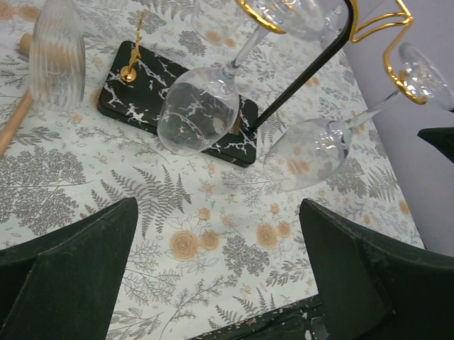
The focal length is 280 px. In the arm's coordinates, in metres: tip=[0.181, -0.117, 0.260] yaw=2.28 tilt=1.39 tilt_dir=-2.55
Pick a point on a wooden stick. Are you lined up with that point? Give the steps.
Wooden stick: at (14, 127)
Going straight down, the gripper lands at: (116, 266)
Offset right in the image ≈ -0.144 m
Offset up in the image ≈ 0.139 m
Image right, in the arm's axes = (cos(yaw), sin(yaw)) = (cos(2.28), sin(2.28)) = (-0.651, 0.759)
Image up, in the arm's axes = (-sin(yaw), cos(yaw)) = (-0.759, -0.651)
Move = offset right × image right + offset up × image up = -0.144 × (-0.651, 0.759) + 0.139 × (-0.759, -0.651) = (-0.012, -0.200) m
Target = tip + move = (0.181, -0.117) + (-0.012, -0.200) = (0.169, -0.317) m
Distance to move = √((-0.012)² + (-0.200)²) = 0.200 m
Lined up (within 0.02 m)? 0.200 ≥ 0.02, so no
